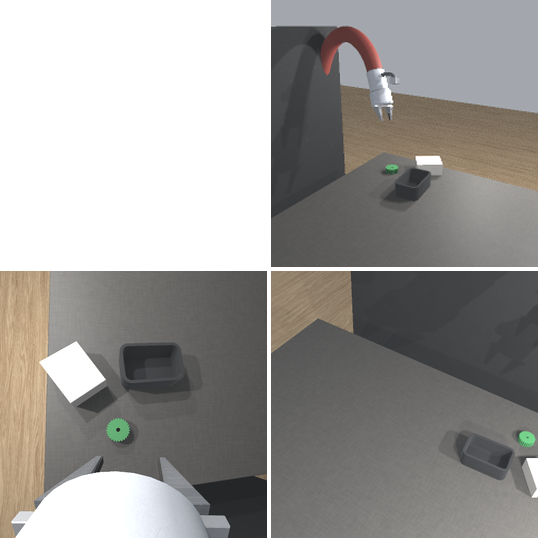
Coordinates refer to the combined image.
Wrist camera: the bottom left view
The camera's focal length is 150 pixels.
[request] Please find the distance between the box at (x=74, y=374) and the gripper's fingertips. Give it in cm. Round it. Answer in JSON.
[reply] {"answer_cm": 22}
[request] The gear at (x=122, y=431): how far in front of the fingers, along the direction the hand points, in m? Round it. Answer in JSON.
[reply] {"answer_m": 0.17}
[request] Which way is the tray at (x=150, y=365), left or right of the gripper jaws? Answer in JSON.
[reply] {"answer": "right"}
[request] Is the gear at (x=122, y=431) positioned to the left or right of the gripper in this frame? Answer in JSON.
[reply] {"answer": "left"}
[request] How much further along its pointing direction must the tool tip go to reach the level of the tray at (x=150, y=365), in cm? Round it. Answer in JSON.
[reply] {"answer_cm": 26}
